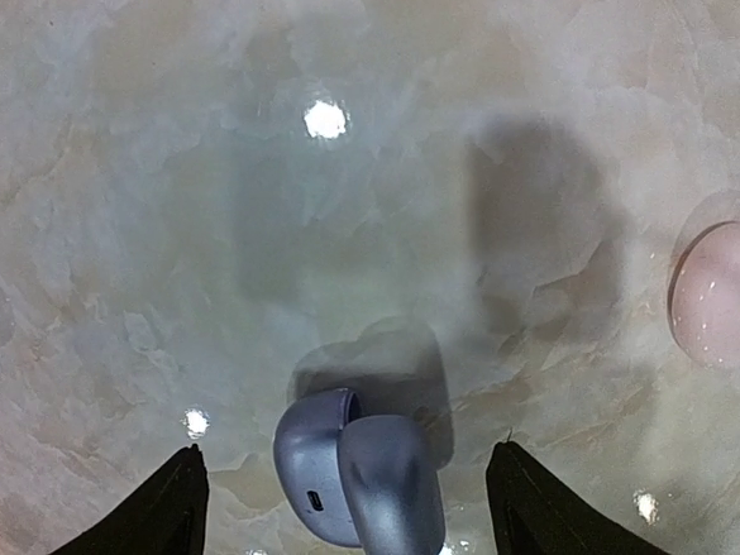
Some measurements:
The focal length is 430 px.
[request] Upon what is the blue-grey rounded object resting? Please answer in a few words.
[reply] A glossy, marble-patterned surface
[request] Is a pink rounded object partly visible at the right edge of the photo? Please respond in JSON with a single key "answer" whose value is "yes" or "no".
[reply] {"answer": "yes"}
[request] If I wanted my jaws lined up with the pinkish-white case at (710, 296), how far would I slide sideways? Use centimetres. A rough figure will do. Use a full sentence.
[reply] To line the gripper up with the pinkish-white case at (710, 296), it needs to move 12 centimeters to the right.
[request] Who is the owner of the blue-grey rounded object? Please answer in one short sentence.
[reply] The owner of the object cannot be determined from the photo.
